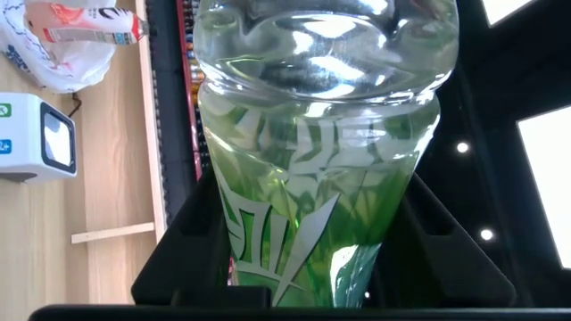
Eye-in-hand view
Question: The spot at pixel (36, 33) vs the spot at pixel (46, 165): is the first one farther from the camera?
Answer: yes

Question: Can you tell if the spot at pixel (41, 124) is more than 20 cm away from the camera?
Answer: yes

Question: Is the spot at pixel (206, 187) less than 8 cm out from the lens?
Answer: no

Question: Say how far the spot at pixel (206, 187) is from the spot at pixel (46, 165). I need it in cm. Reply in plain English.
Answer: The distance of the spot at pixel (206, 187) from the spot at pixel (46, 165) is about 38.3 cm.

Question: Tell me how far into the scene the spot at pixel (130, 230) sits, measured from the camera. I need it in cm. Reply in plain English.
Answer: Along the camera's viewing axis, the spot at pixel (130, 230) is 62.5 cm out.

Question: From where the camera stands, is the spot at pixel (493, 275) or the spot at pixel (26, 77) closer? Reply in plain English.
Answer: Of the spot at pixel (493, 275) and the spot at pixel (26, 77), the shallower in depth is the spot at pixel (493, 275).

